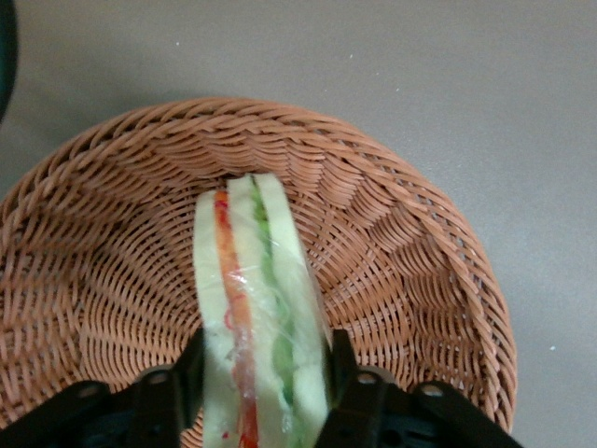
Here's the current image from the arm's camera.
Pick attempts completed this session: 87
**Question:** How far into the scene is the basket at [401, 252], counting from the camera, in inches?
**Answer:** Around 7.9in

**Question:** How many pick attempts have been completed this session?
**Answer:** 87 pick attempts

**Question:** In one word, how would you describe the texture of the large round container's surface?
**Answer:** Woven

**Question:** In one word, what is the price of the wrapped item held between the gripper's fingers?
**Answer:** Unknown

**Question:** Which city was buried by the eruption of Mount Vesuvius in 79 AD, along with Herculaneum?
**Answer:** The city of Pompeii was buried by that eruption.

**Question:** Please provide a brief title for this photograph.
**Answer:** Gripper Handling a Wrapped Item

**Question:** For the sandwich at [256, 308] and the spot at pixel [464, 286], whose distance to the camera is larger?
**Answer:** The spot at pixel [464, 286]

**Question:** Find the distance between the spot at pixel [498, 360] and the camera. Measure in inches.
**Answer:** Around 7.0in

